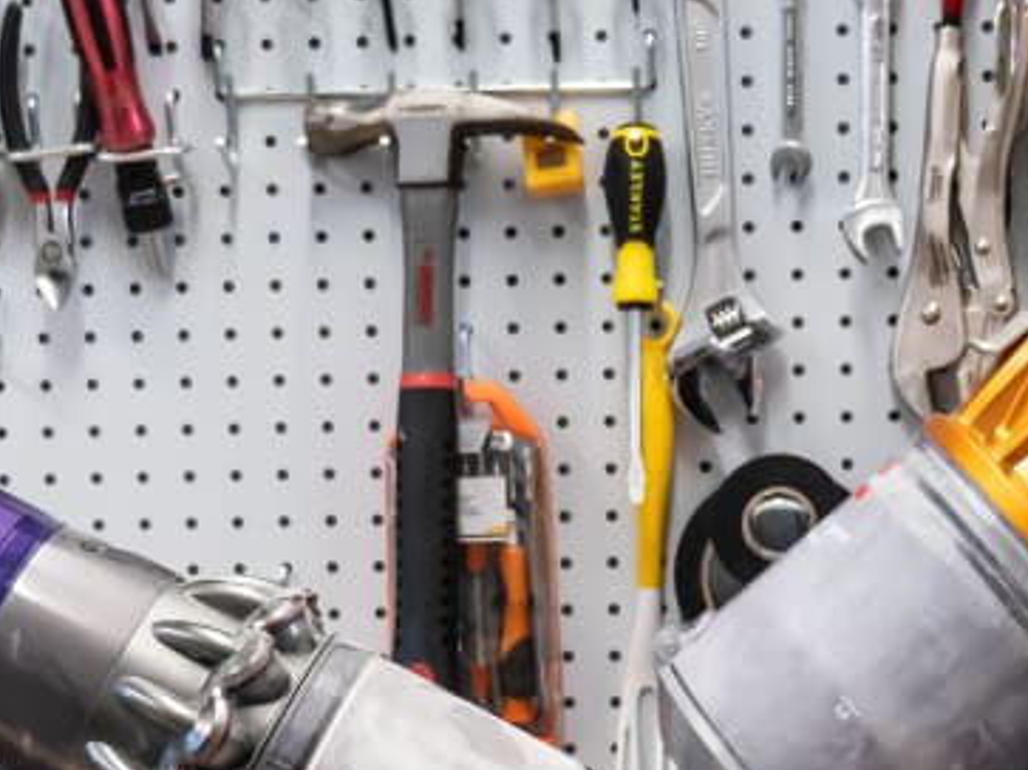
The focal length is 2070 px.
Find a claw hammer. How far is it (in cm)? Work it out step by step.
Pixel: (426, 338)
Edges: (426, 89), (426, 677)
Size in pixels = 677 - 89 = 588 px
Physical size ≈ 28.1 cm
Distance = focal length · physical size / size in pixels = 2070 · 28.1 / 588 = 98.9 cm
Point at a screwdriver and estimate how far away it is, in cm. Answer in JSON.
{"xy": [644, 431], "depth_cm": 101.6}
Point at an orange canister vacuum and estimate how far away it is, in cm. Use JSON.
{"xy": [961, 615], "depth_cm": 86.0}
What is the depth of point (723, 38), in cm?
101.7
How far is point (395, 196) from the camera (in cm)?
103.6
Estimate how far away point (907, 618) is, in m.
0.865
